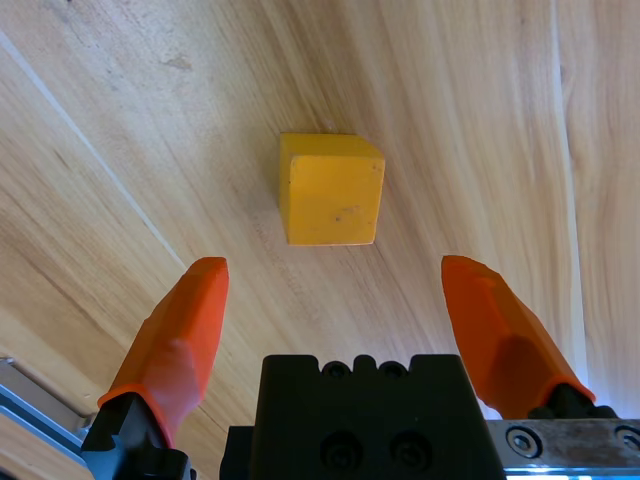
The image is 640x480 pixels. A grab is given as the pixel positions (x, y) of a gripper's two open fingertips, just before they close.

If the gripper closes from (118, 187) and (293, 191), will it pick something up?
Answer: No

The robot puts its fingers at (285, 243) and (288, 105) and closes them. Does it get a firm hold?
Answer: Yes

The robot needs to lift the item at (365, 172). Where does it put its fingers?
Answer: [[249, 180], [390, 180]]

